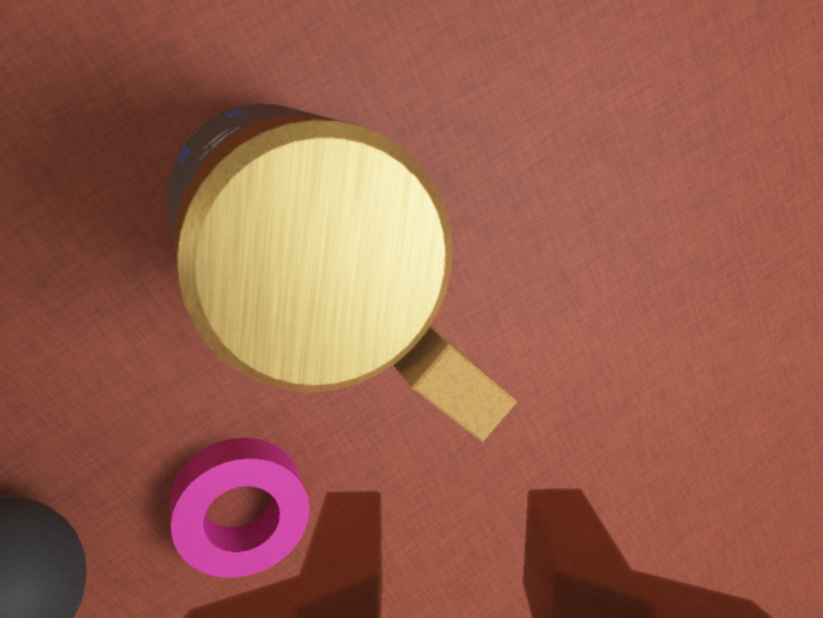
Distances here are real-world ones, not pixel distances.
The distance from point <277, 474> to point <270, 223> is 15.6 cm.
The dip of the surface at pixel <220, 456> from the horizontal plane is 90 degrees.
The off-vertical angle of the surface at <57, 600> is 40 degrees.
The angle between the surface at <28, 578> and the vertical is 41 degrees.
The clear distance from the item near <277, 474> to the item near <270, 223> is 6.8 cm.
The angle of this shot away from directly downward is 26 degrees.
